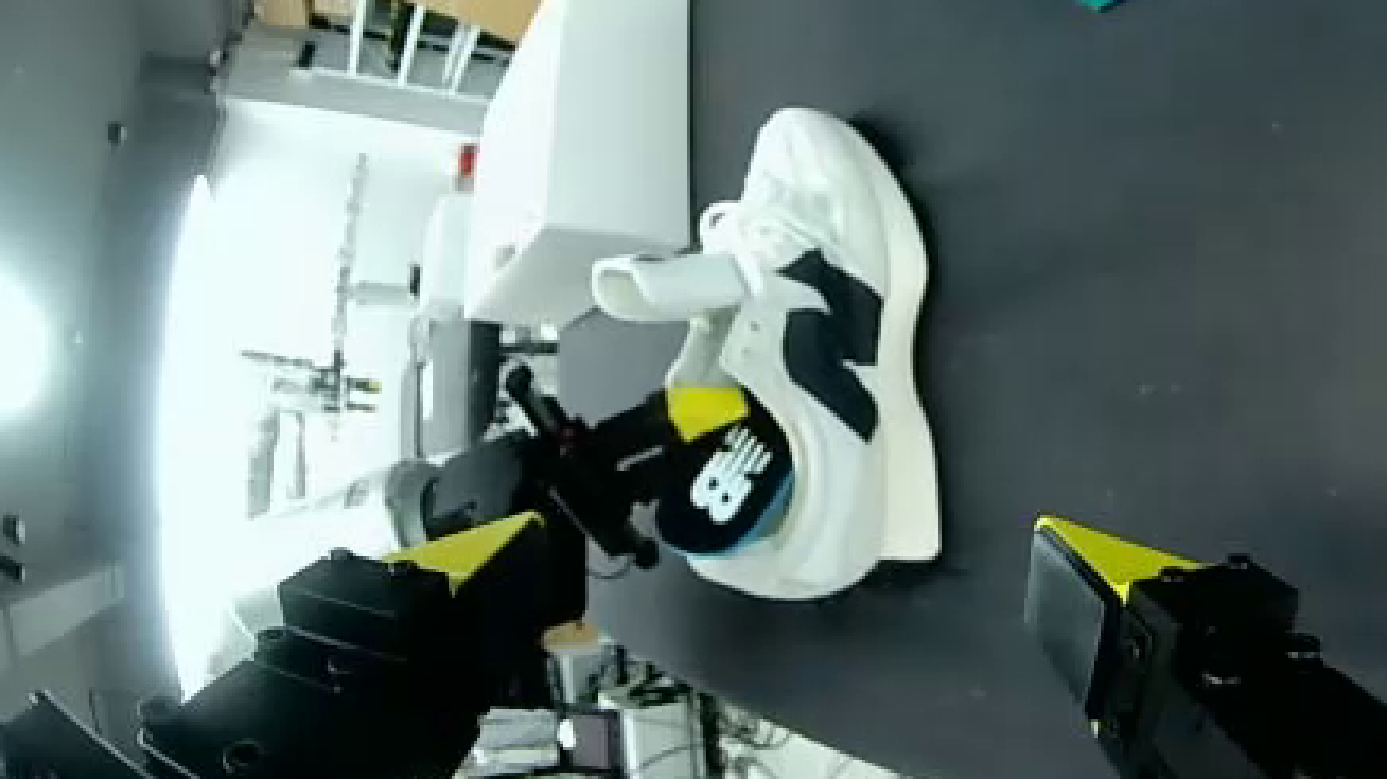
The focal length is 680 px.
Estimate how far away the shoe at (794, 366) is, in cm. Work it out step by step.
True span ≈ 21.2 cm
Opposite edges: (733, 200), (868, 567)
Span in pixels = √((868 − 733)² + (567 − 200)²) = 391 px
Distance from the camera = focal length × true span / span in pixels = 680 × 21.2 / 391 = 36.9 cm
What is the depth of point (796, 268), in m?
0.353
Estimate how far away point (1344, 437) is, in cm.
18.6
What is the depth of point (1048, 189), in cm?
31.5
